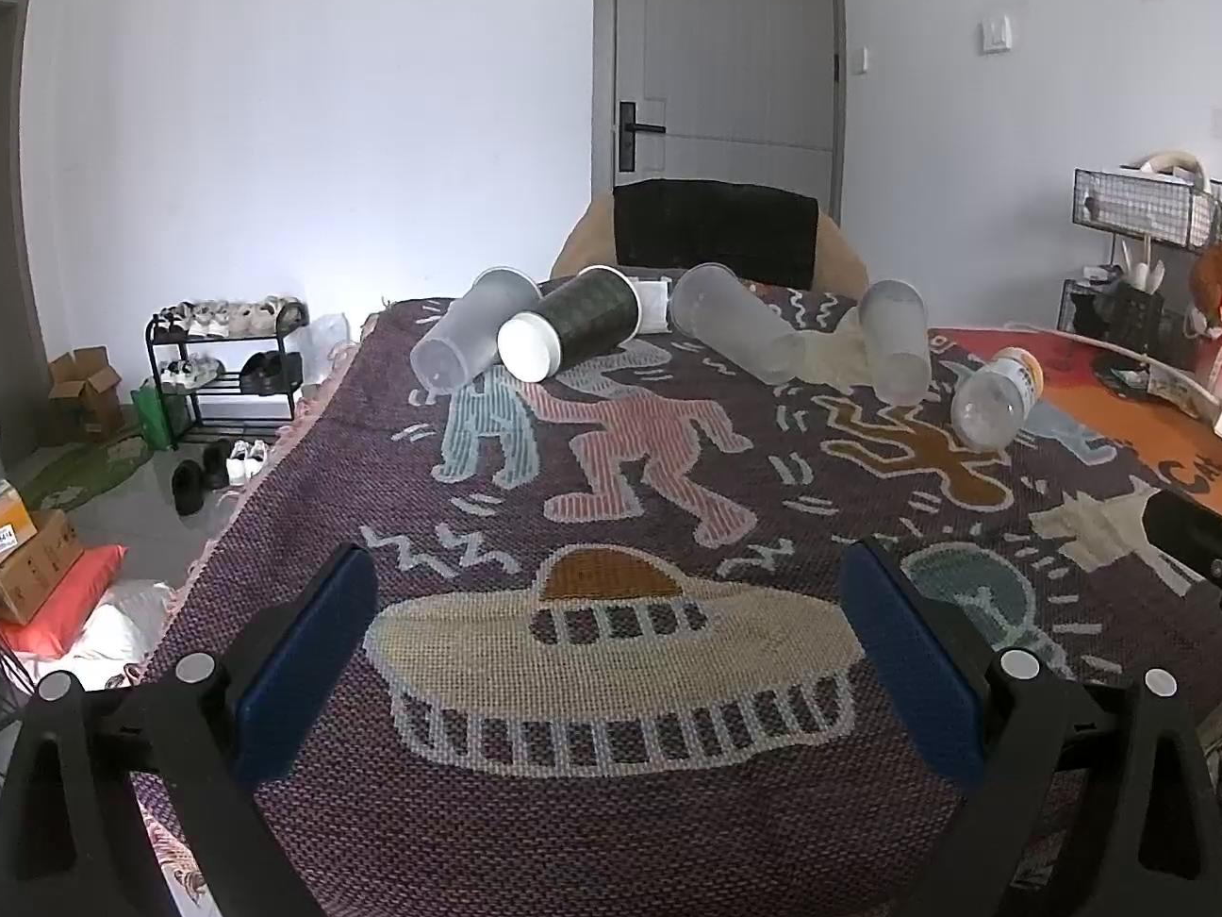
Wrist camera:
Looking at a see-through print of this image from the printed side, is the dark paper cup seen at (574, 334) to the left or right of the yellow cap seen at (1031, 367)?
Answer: Left
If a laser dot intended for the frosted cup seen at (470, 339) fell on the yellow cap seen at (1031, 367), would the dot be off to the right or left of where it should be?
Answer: Right
